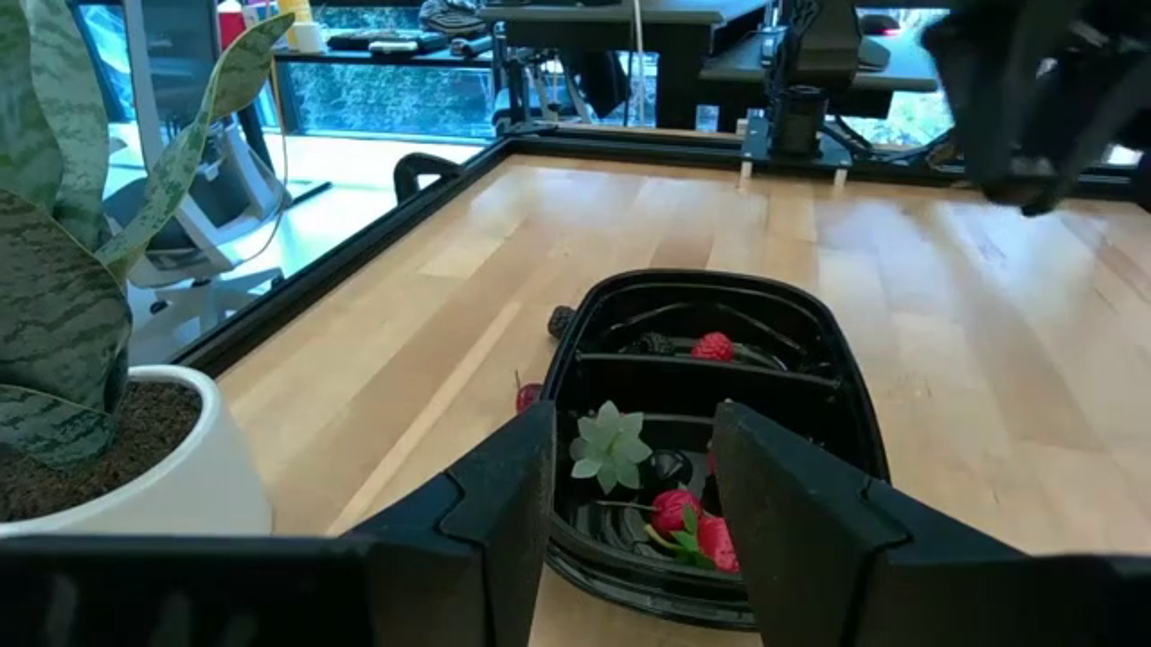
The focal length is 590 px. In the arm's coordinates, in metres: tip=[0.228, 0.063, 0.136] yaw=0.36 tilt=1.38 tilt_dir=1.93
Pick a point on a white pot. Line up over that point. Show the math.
White pot: pixel (198, 495)
Where the gripper would land: below the image
Gap right in the image ≈ -0.155 m
Gap up in the image ≈ 0.072 m
Image right, in the arm's axes = (cos(yaw), sin(yaw)) = (cos(0.36), sin(0.36)) = (0.936, 0.352)
Image up, in the arm's axes = (-sin(yaw), cos(yaw)) = (-0.352, 0.936)
Move = gap right × image right + gap up × image up = -0.155 × (0.936, 0.352) + 0.072 × (-0.352, 0.936) = (-0.170, 0.013) m
Goal = tip + move = (0.228, 0.063) + (-0.170, 0.013) = (0.058, 0.076) m
Length of the move = √((-0.170)² + 0.013²) = 0.170 m
Lined up already (within 0.02 m)? 0.170 ≥ 0.02, so no
